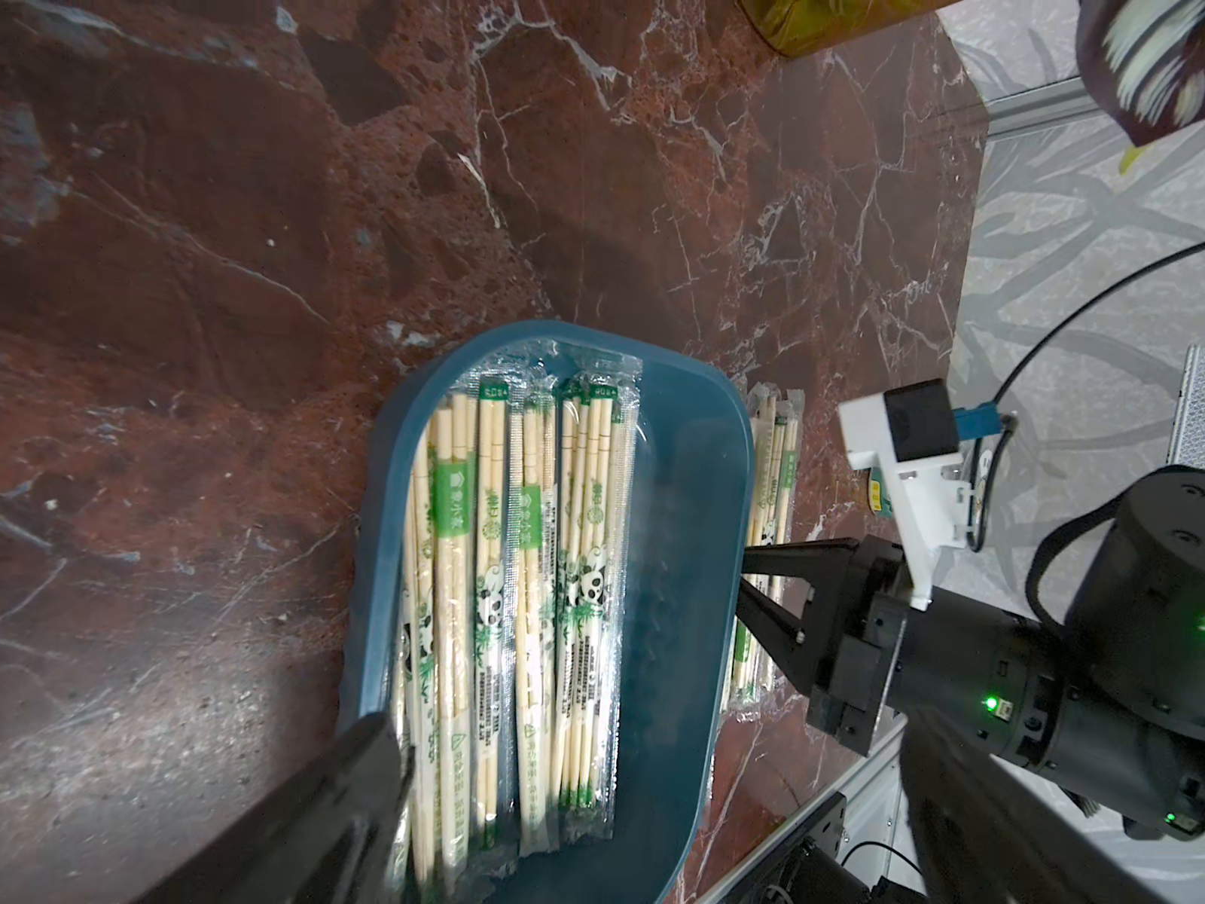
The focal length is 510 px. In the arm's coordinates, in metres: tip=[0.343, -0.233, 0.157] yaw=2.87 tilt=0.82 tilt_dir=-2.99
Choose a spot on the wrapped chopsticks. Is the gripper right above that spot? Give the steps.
Wrapped chopsticks: at (490, 547)
Where the gripper would land: (402, 554)
Error right in the picture: about 0.033 m
Error up in the picture: about -0.005 m
Picture right, in the arm's axes = (cos(yaw), sin(yaw)) = (cos(2.87), sin(2.87)) = (-0.963, 0.268)
Picture up, in the arm's axes = (-sin(yaw), cos(yaw)) = (-0.268, -0.963)
Move = error right * picture right + error up * picture up = 0.033 * (-0.963, 0.268) + (-0.005) * (-0.268, -0.963) = (-0.030, 0.014) m
Goal = tip + move = (0.343, -0.233) + (-0.030, 0.014) = (0.313, -0.219) m
Distance to move = sqrt((-0.030)^2 + 0.014^2) = 0.033 m
Lined up (within 0.02 m)? 0.033 >= 0.02, so no
